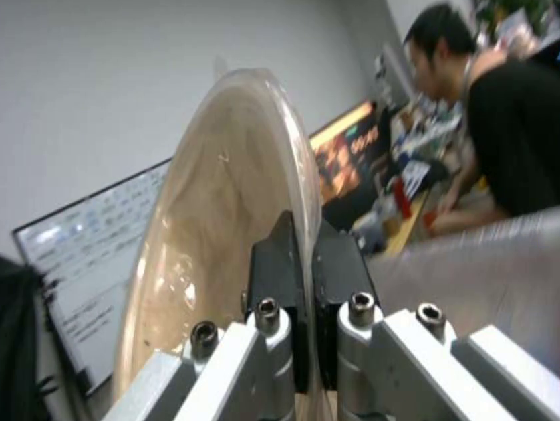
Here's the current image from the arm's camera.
If you stretched a string from the point at 397,283 straight to the point at 119,72, how long would it be? -> 9.7 ft
what's the real distance the point at 93,173 to the point at 414,179 -> 7.3 ft
What is the distance between the camera and the point at 27,148? -> 7.1 ft
The point at 289,75 is how far from the camera? -> 14.8 ft
i need the depth for the point at 23,251 -> 6.3 ft
Taking 10 ft as the threshold, is the point at 414,179 beyond it from the camera? Answer yes or no. -> no
The point at 93,173 and the point at 397,283: which is further from the camera? -> the point at 93,173
